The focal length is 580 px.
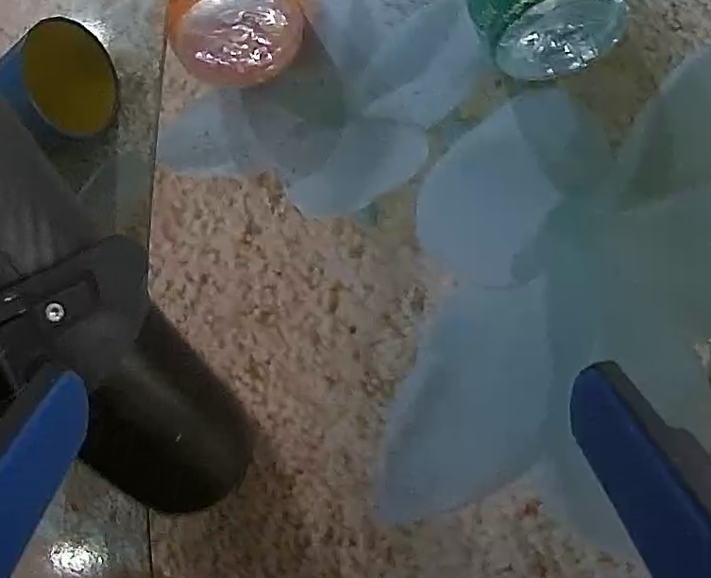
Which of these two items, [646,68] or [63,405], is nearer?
[63,405]

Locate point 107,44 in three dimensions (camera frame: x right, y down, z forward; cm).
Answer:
(-16.7, -15.9, 33.9)

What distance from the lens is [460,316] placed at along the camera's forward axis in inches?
9.65

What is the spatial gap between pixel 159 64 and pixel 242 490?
0.811 feet

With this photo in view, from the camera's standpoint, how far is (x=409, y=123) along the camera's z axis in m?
0.261

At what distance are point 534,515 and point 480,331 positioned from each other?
0.273ft

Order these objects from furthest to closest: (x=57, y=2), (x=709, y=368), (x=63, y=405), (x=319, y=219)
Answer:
1. (x=57, y=2)
2. (x=319, y=219)
3. (x=709, y=368)
4. (x=63, y=405)

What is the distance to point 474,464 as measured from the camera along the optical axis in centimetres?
23.6

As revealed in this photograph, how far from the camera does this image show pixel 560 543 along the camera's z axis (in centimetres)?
21.9

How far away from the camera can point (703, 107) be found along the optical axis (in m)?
0.215

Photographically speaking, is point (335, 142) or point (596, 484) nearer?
point (596, 484)

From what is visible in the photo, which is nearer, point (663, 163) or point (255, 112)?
point (663, 163)

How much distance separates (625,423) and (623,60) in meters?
0.199

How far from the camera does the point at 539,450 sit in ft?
0.747

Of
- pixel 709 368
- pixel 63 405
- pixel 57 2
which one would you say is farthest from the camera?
pixel 57 2

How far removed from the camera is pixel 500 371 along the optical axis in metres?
0.237

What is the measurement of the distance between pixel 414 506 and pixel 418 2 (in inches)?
9.45

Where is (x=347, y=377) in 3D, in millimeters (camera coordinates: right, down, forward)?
(-4, 40, 258)

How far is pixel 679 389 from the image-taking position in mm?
210

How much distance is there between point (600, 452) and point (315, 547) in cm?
18.5

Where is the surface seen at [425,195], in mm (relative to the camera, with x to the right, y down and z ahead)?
(31, -41, 255)

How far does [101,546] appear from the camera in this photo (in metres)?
0.295

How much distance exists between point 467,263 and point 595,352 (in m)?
0.067
